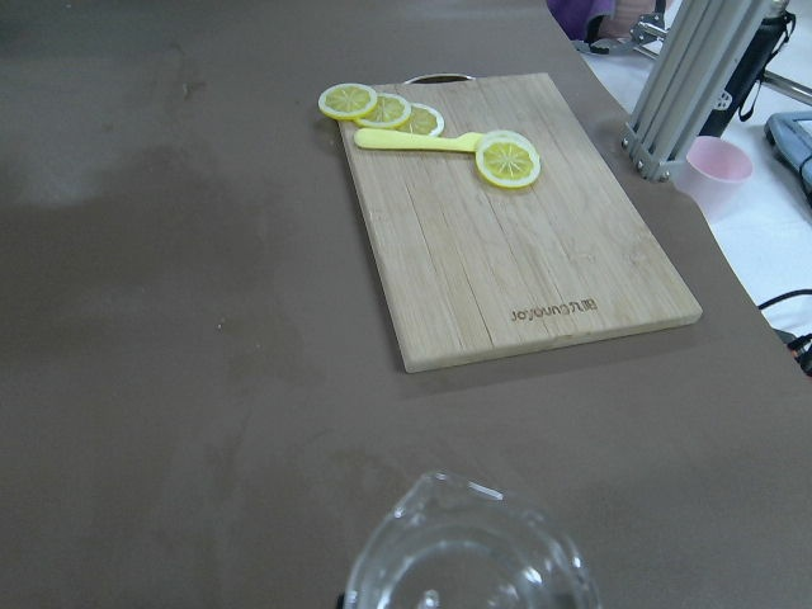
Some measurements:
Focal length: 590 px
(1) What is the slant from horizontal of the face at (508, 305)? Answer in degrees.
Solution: 0°
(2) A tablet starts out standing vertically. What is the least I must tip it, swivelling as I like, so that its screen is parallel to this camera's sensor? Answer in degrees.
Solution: 53°
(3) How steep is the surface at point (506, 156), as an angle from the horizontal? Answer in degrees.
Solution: 10°
